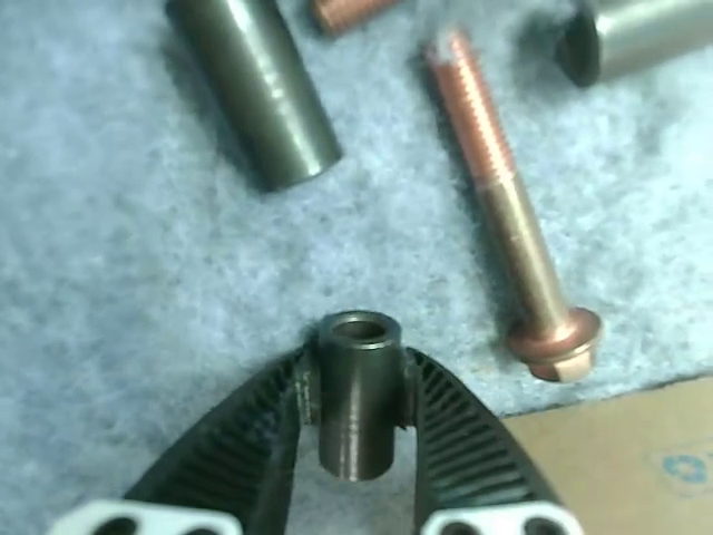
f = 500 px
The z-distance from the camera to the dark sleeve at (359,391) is 102 mm.
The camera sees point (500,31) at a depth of 92 mm.
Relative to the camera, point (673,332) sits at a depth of 117 mm.
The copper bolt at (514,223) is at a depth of 98 mm.
